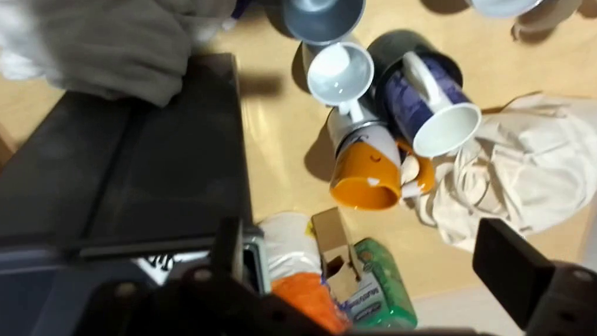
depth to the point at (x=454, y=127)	498 millimeters.
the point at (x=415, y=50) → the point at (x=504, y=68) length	186 millimeters.
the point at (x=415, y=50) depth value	506 millimeters.
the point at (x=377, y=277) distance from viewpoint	715 millimeters.
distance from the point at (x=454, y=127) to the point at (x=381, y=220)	309 millimeters.
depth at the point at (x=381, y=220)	773 millimeters.
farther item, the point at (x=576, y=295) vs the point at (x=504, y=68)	The point at (x=504, y=68).
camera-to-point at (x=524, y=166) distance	588 millimeters.
